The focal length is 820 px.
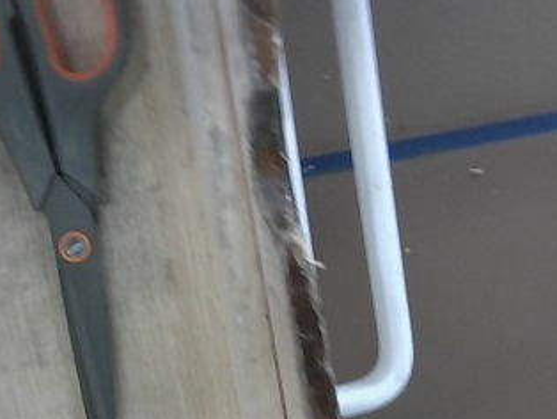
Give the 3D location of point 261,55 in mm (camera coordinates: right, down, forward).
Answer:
(-5, -41, 225)

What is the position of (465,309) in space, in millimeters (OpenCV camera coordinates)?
(97, 52, 428)

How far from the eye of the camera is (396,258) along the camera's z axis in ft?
0.868

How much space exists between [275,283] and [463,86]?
0.736ft

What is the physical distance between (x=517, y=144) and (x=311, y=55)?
0.114 meters

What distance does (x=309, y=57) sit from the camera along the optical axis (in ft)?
1.359

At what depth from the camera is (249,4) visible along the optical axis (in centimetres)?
22.5

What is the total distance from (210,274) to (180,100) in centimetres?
6.1

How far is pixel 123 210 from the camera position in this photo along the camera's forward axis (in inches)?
11.20

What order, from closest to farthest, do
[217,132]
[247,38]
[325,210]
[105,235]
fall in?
[247,38] < [217,132] < [105,235] < [325,210]

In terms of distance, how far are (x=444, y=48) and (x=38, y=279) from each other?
9.52 inches

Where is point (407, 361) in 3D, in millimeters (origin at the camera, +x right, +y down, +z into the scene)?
(42, 49, 267)

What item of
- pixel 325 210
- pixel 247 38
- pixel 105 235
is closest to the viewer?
pixel 247 38

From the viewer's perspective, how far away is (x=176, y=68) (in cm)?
28.9

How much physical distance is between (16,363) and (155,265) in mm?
58

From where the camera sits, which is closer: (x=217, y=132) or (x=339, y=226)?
(x=217, y=132)

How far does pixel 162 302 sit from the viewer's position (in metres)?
0.287

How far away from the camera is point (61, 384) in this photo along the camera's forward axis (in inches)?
11.00

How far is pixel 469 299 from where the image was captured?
42.8 cm

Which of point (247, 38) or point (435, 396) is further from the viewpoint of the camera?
point (435, 396)

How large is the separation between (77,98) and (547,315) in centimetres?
27.8

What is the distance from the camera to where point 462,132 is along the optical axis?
0.425m

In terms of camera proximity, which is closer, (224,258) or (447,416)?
(224,258)
